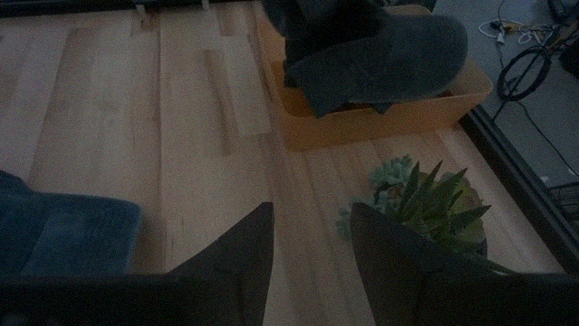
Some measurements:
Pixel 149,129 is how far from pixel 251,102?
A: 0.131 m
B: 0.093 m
A
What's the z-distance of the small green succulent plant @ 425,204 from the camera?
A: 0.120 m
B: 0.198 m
B
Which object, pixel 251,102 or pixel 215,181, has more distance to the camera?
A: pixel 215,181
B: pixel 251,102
B
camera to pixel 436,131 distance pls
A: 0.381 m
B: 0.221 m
A
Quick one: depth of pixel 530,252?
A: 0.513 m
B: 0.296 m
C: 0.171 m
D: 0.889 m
B
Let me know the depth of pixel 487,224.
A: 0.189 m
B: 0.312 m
B
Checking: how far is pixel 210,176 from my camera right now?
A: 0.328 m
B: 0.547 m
A
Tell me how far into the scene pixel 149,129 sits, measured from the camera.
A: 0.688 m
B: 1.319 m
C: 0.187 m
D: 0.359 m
D
